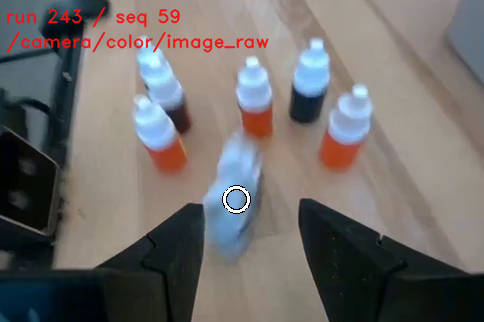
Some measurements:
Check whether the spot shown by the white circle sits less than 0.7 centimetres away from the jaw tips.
No.
